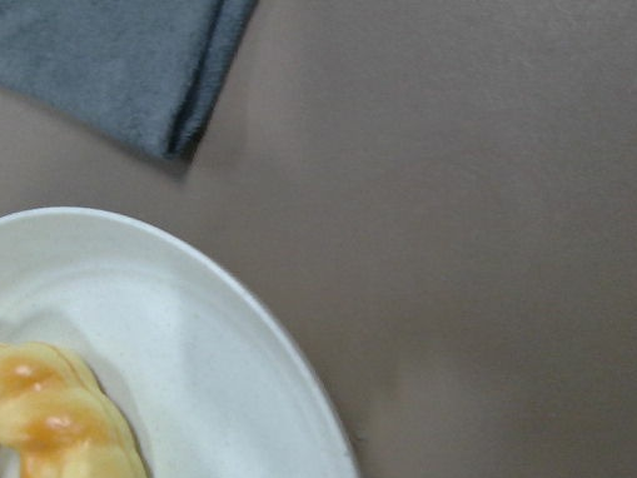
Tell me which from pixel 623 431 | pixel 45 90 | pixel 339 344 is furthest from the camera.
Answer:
pixel 45 90

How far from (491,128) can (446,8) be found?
4.8 centimetres

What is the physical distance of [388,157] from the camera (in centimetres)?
22.1

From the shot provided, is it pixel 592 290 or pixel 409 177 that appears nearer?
pixel 592 290

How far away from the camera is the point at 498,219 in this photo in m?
0.207

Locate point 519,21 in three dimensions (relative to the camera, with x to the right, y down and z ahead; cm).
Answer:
(7.1, -7.6, 20.5)

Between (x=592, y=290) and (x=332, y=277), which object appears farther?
(x=332, y=277)

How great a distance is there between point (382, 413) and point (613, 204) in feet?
0.363

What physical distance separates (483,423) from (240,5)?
189 mm

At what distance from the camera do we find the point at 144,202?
0.256 metres

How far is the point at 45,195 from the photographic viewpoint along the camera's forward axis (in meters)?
0.277

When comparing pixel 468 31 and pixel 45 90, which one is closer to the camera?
pixel 468 31

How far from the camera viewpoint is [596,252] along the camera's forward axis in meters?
0.196

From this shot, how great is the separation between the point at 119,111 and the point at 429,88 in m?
0.134

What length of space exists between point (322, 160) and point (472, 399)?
0.351ft

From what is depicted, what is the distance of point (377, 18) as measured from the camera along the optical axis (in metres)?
0.223

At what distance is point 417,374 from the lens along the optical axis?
0.707 feet

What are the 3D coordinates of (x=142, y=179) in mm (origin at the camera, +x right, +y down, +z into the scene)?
(-78, -26, 257)

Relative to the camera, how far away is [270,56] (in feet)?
0.778

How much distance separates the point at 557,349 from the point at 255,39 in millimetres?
167

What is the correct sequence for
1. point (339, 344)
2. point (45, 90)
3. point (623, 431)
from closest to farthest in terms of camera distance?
1. point (623, 431)
2. point (339, 344)
3. point (45, 90)

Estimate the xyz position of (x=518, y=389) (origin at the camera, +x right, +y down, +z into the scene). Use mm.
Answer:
(71, 54, 204)

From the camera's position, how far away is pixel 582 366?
197 millimetres
